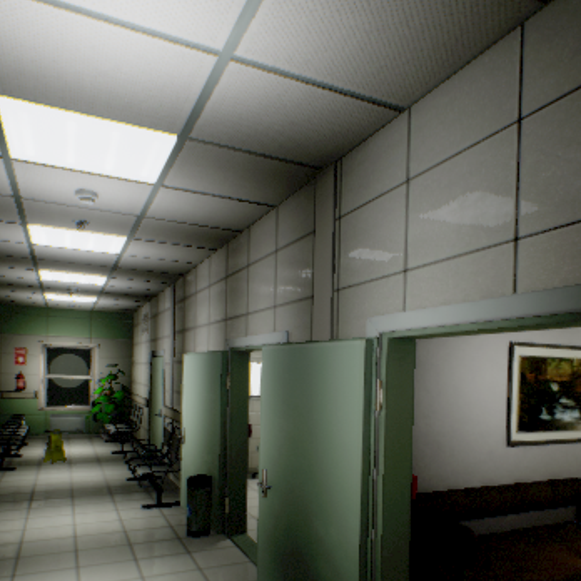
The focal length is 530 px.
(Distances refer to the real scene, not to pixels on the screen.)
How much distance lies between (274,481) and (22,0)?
3063mm

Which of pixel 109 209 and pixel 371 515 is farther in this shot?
pixel 109 209

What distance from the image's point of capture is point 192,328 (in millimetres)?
7963

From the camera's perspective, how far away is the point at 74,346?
14557 mm

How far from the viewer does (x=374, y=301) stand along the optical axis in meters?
3.21

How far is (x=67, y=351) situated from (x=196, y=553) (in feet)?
34.5

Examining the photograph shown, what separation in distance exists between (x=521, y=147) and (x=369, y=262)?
4.09ft

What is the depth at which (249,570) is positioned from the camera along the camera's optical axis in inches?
183

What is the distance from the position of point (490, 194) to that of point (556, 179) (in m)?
0.37

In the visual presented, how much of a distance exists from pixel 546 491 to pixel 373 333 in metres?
2.38

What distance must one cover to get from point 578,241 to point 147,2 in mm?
1907

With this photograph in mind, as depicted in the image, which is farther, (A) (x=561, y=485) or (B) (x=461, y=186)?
(A) (x=561, y=485)

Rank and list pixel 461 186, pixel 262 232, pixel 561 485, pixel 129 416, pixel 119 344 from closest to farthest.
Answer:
1. pixel 461 186
2. pixel 561 485
3. pixel 262 232
4. pixel 129 416
5. pixel 119 344

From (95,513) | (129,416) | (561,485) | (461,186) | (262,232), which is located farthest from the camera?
(129,416)

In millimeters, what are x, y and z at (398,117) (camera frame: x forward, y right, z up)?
(3177, 626, 943)

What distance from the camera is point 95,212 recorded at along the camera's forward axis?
546 centimetres

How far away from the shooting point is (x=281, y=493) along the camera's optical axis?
12.4ft

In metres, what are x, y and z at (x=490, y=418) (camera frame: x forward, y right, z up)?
(4.18, 1.67, -1.06)

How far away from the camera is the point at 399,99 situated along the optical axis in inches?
117

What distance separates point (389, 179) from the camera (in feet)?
10.5

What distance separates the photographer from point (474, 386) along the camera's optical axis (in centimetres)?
416

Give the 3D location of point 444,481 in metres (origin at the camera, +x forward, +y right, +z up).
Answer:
(3.94, 1.23, -1.52)

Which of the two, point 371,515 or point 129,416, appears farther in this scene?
point 129,416
